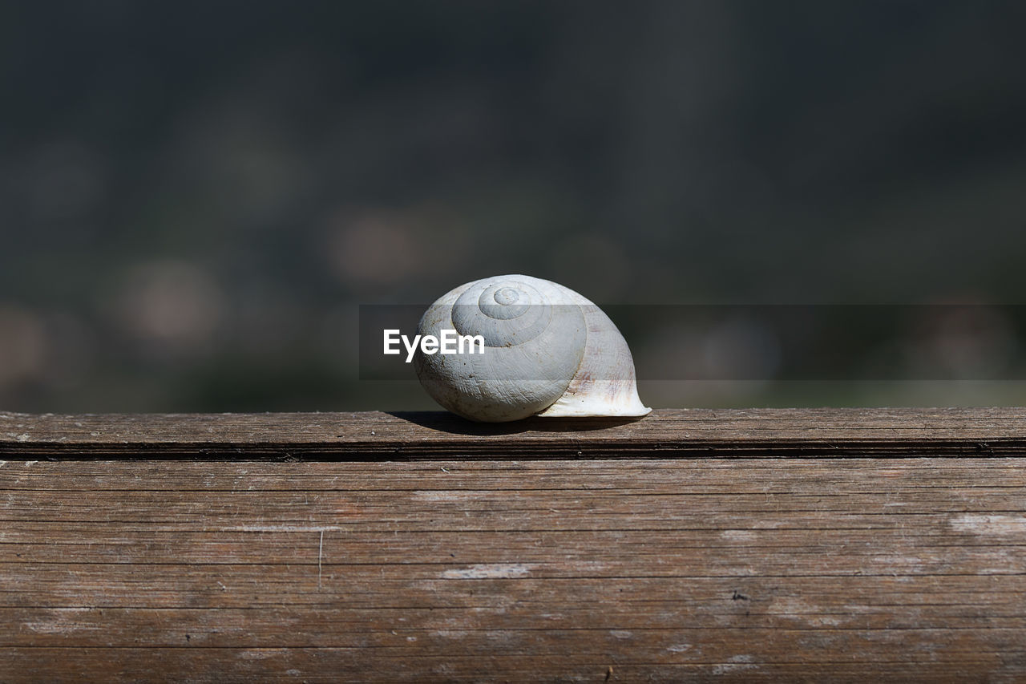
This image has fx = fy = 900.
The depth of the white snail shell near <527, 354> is 115 mm.
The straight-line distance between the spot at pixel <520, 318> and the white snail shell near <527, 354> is 5 mm.
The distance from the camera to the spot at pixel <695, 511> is 104 mm.
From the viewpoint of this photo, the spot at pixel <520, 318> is 117 mm away.
